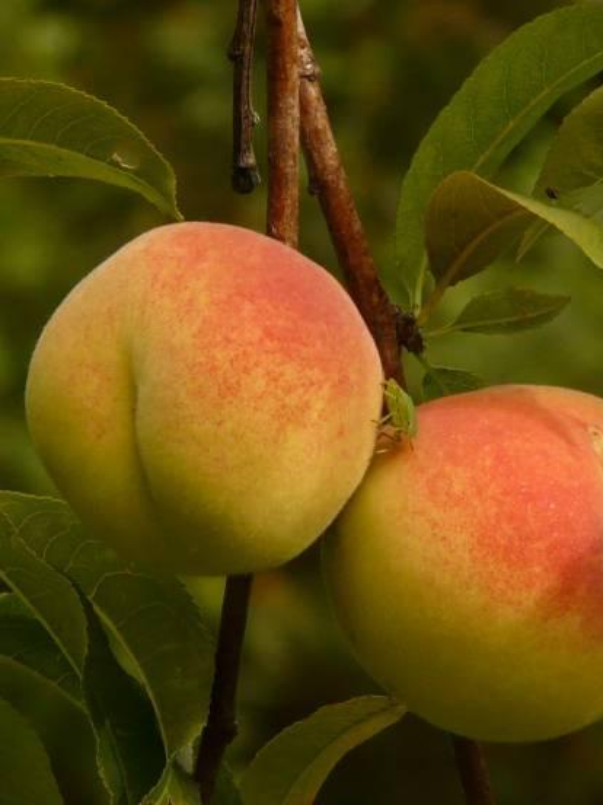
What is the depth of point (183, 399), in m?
1.163
